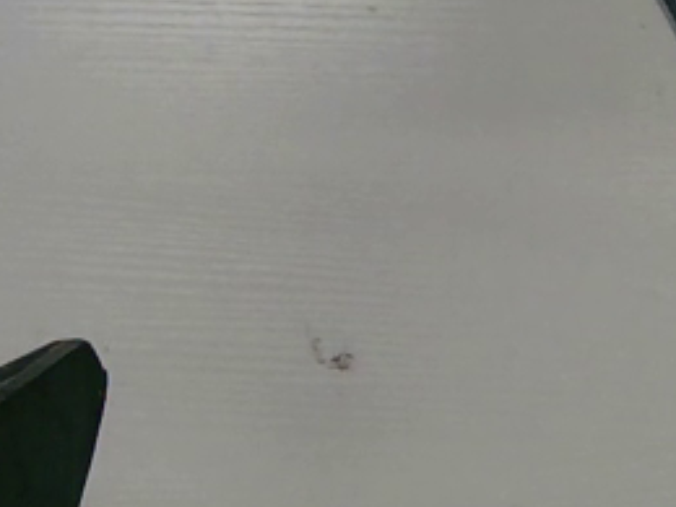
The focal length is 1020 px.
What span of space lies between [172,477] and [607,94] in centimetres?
21.2

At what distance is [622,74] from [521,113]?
42mm

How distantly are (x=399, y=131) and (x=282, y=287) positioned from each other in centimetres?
7.1

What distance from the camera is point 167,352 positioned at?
372 millimetres

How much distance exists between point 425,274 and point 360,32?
91 millimetres

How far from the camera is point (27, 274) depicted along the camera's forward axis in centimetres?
37.1

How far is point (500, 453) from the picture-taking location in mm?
374

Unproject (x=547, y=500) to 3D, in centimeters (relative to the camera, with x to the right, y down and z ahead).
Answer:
(7.8, 9.2, 37.4)

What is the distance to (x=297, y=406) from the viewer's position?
37.3 centimetres

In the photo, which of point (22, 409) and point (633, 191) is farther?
point (633, 191)

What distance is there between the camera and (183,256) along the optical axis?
0.37 metres

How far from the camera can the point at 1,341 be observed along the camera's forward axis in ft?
1.22

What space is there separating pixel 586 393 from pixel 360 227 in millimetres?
105

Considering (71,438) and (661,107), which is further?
(661,107)

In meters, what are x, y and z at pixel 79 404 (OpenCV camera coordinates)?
(-0.036, 0.021, 0.147)

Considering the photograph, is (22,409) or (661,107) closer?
(22,409)

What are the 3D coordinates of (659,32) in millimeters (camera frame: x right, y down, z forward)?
(121, -83, 373)

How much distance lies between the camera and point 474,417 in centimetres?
37.4

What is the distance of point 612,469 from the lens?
1.228 feet

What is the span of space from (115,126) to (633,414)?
0.22 m

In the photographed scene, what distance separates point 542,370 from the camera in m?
0.37
